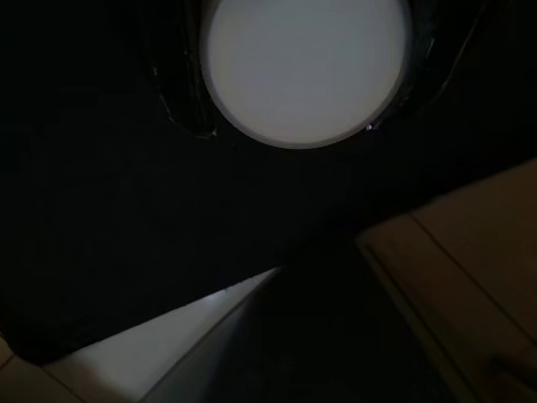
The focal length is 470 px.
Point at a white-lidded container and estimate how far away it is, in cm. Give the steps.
Location: (305, 44)
Endpoints: (201, 22), (411, 22)
Size in pixels = 411 - 201 = 210 px
Actual size ≈ 3.2 cm
Distance = focal length × actual size / size in pixels = 470 × 3.2 / 210 = 7.2 cm
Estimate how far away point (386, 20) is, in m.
0.07
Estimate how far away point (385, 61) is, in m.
0.07
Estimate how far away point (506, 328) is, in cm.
78.4
